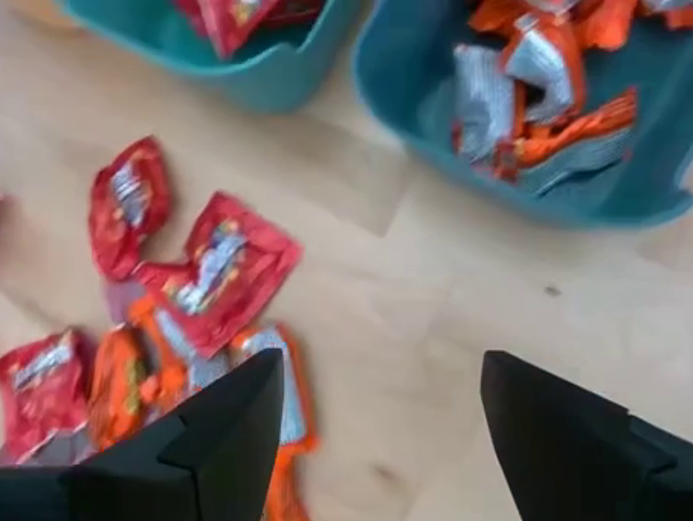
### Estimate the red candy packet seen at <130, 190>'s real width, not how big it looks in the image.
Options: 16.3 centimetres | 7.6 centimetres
7.6 centimetres

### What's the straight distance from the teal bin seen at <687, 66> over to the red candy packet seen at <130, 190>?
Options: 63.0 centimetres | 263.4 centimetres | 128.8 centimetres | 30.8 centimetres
30.8 centimetres

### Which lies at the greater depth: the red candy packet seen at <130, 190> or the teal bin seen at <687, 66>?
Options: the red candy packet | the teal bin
the red candy packet

